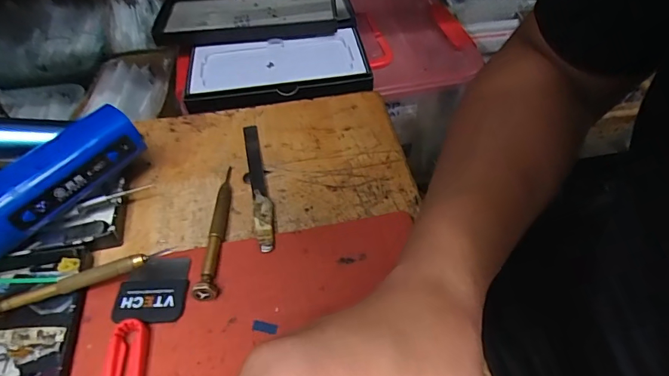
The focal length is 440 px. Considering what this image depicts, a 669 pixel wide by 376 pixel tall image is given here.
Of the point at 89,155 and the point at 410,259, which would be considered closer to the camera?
the point at 410,259

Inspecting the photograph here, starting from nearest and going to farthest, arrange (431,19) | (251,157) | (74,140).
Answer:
(74,140)
(251,157)
(431,19)

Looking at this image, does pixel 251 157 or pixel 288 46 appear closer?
pixel 251 157

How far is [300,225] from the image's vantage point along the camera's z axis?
0.292m

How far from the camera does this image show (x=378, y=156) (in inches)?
13.00

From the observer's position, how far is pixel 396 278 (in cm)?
18.5

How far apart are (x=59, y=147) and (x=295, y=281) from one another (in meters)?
0.166

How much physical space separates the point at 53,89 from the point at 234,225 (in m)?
0.402

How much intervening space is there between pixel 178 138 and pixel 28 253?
0.429ft

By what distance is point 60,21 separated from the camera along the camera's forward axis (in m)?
0.609

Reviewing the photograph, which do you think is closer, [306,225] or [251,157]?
[306,225]

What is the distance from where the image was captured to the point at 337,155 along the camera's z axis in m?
0.333

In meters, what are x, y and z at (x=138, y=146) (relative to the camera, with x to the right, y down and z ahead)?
(-0.128, -0.027, 0.285)

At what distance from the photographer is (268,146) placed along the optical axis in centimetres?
34.1

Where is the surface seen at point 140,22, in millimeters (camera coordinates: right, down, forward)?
(-278, -237, 623)

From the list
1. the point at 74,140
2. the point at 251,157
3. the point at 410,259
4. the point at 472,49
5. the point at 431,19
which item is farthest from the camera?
the point at 431,19

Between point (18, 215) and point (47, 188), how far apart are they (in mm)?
21

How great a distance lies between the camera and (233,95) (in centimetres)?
39.4

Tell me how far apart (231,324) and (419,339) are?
128mm

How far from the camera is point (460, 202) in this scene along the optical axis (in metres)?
0.219

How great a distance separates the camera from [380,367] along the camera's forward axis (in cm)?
14.0

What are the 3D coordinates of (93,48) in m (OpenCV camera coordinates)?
(-0.321, -0.186, 0.581)

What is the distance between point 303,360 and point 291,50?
1.228ft
